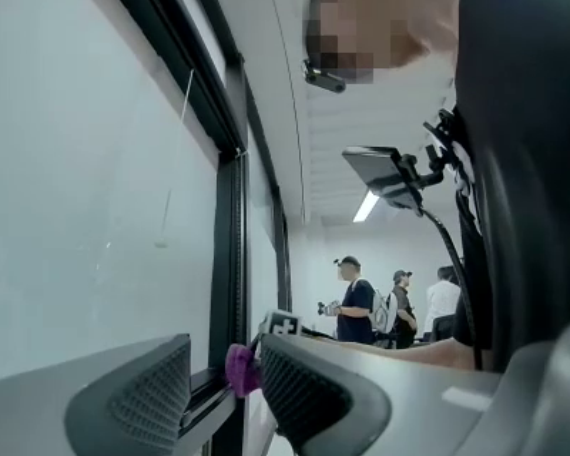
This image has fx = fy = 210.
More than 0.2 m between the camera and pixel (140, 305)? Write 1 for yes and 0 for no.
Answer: 1
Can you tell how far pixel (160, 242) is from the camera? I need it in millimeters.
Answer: I'd estimate 380 mm.
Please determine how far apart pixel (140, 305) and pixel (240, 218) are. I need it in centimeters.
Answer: That's roughly 46 cm.
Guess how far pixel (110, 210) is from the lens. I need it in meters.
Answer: I'd say 0.26 m.
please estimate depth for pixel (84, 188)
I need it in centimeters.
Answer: Estimated at 21 cm.
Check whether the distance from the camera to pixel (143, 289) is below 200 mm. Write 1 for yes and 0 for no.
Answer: 0
